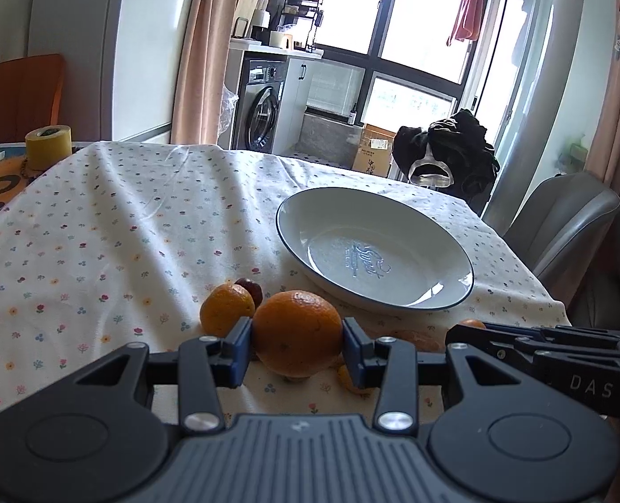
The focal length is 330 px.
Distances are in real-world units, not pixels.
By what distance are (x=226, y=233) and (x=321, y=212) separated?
108 millimetres

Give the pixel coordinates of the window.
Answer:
(396, 17)

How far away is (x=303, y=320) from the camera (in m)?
0.129

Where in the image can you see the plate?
(454,261)

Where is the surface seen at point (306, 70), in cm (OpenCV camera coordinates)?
(-1.9, -142.2, 233.0)

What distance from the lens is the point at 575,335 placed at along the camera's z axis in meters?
0.149

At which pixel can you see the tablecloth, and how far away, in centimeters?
(94, 235), 27.8 centimeters

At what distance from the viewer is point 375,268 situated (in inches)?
13.14

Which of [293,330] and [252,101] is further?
[252,101]

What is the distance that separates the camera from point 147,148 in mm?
484

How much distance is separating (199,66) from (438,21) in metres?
2.116

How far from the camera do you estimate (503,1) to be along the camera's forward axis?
144.0 centimetres

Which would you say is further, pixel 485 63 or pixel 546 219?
pixel 485 63

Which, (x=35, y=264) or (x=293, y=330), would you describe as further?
(x=35, y=264)

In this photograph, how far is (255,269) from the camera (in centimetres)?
29.0

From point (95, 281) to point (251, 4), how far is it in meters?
1.746

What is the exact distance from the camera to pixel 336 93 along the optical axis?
2.686 m

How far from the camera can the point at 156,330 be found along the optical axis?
214 mm

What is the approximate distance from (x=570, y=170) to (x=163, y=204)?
1474 mm

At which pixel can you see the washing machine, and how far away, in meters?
(261, 106), 1.764 meters

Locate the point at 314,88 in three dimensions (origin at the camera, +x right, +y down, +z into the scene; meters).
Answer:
(0.047, -1.444, 2.675)
